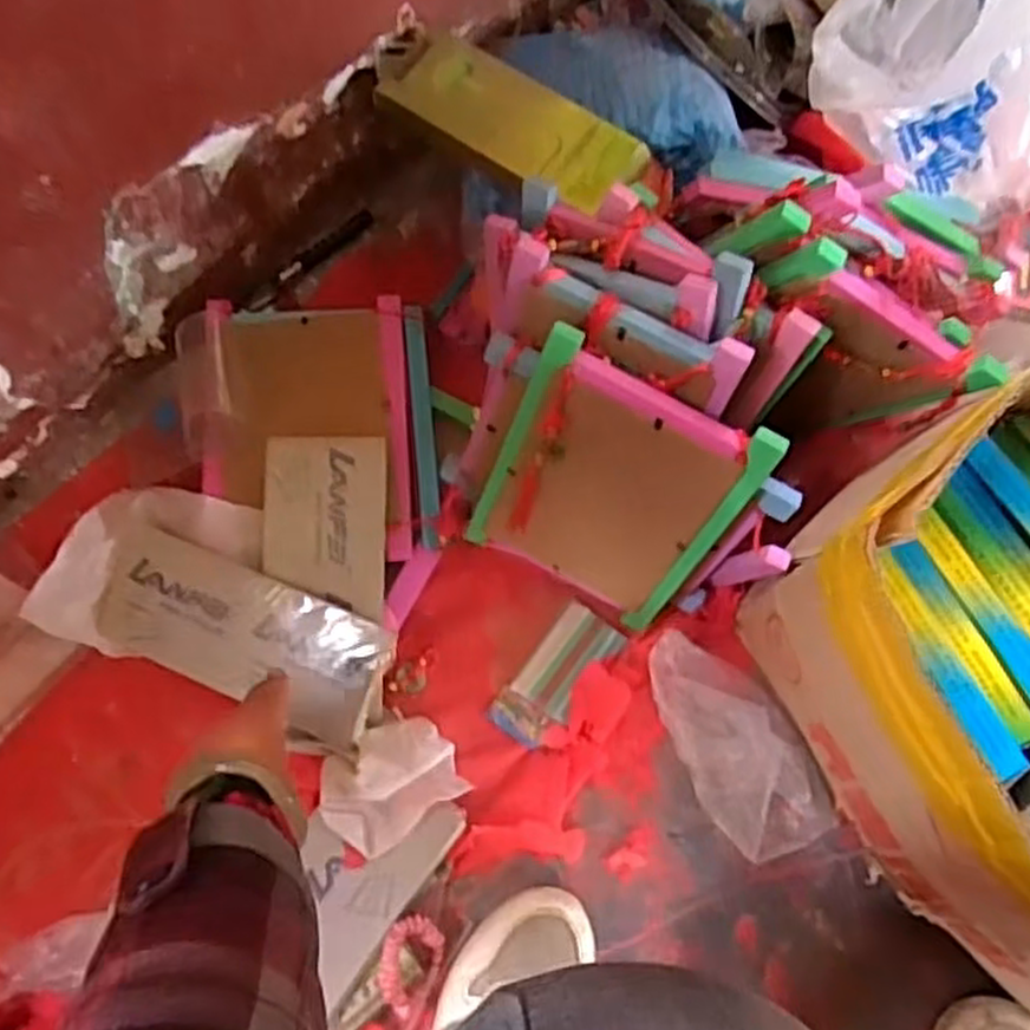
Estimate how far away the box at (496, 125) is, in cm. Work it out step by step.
Endpoints: (388, 54), (618, 185)
Physical size: about 19.5 cm
Size in pixels = sqrt((618 - 388)^2 + (185 - 54)^2) = 265 px
Focal length: about 930 px
Depth = focal length * physical size / size in pixels = 930 * 19.5 / 265 = 68.4 cm
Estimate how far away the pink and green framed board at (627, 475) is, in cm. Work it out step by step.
Endpoints: (530, 370), (760, 490)
Physical size: about 17.3 cm
Size in pixels = sqrt((760 - 530)^2 + (490 - 370)^2) = 259 px
Depth = focal length * physical size / size in pixels = 930 * 17.3 / 259 = 62.1 cm
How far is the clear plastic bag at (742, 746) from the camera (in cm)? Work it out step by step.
Endpoints: (676, 629), (790, 854)
Physical size: about 17.6 cm
Size in pixels = sqrt((790 - 676)^2 + (854 - 629)^2) = 252 px
Depth = focal length * physical size / size in pixels = 930 * 17.6 / 252 = 65.0 cm
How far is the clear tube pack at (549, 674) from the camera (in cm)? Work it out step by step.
Endpoints: (601, 618), (510, 737)
Physical size: about 11.0 cm
Size in pixels = sqrt((601 - 510)^2 + (737 - 618)^2) = 150 px
Depth = focal length * physical size / size in pixels = 930 * 11.0 / 150 = 68.2 cm
